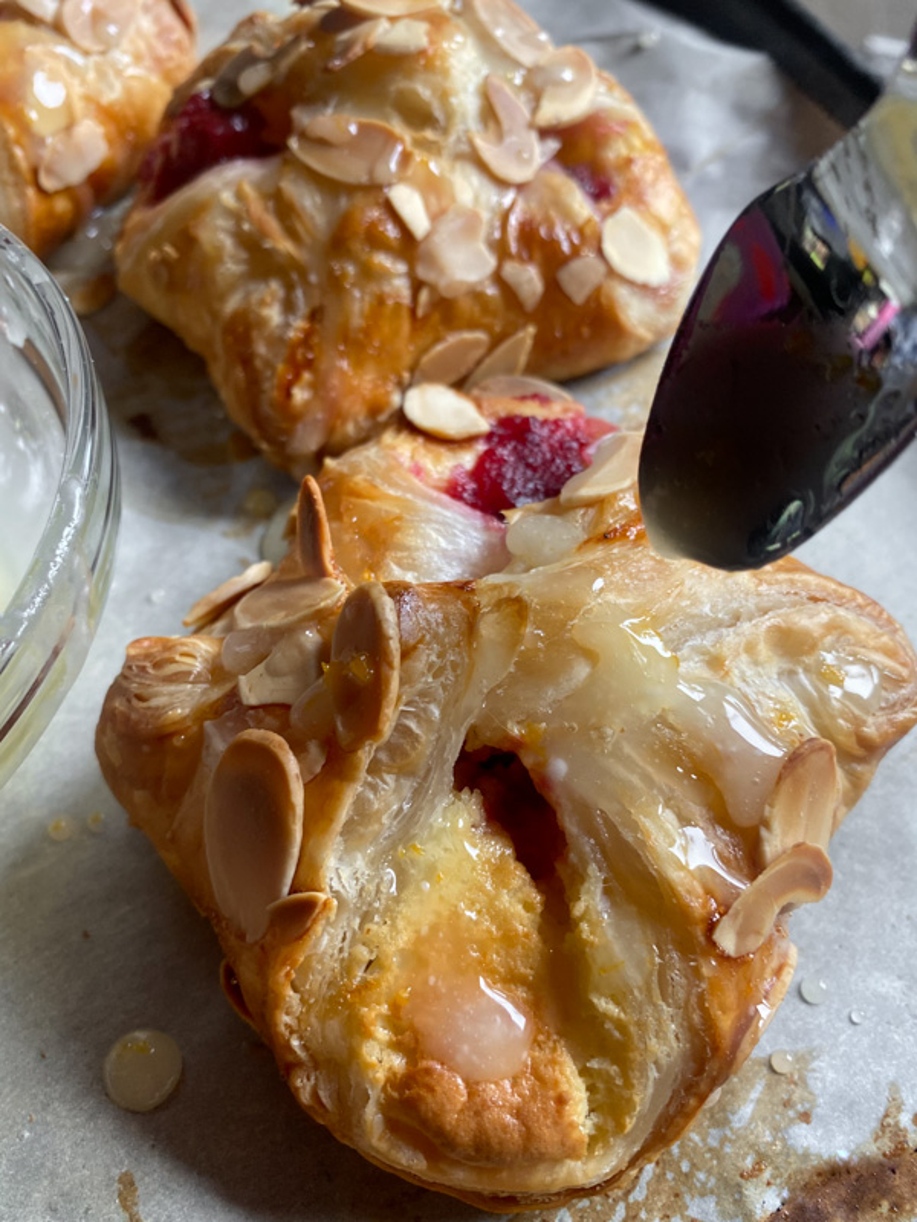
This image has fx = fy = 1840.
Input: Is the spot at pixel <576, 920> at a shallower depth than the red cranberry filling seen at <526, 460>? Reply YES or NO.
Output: YES
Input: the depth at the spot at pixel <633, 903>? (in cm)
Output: 16.9 centimeters
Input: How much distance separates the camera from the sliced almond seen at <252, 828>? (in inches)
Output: 6.7 inches
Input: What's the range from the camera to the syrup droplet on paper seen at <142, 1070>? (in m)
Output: 0.184 meters
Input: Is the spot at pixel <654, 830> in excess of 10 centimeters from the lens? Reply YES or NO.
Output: YES
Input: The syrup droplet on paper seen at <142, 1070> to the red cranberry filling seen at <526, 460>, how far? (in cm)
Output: 7.8 centimeters
